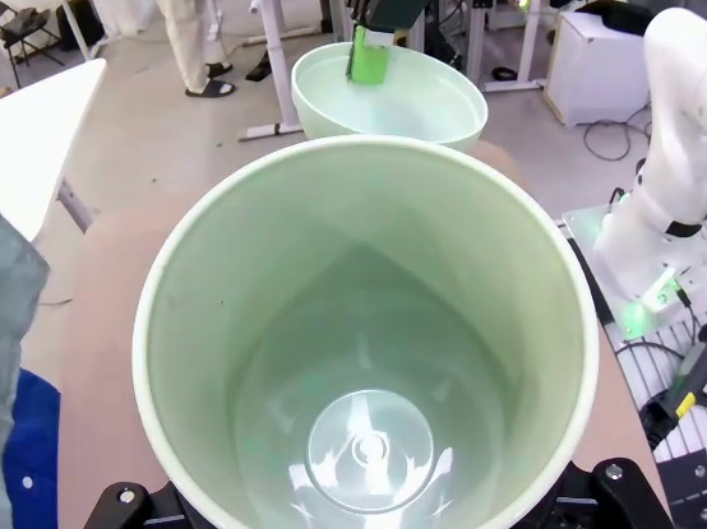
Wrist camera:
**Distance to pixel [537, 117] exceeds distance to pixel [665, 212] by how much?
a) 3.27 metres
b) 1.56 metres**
b) 1.56 metres

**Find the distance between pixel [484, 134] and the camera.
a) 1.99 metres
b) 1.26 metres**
a) 1.99 metres

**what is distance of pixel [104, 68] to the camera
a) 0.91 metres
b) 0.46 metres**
a) 0.91 metres

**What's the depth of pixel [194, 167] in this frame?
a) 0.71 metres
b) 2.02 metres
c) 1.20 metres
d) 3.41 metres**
b) 2.02 metres

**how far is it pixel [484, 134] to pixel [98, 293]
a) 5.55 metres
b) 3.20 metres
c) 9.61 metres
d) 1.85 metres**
d) 1.85 metres

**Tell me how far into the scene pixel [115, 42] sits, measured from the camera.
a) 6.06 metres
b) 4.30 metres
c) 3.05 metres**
c) 3.05 metres

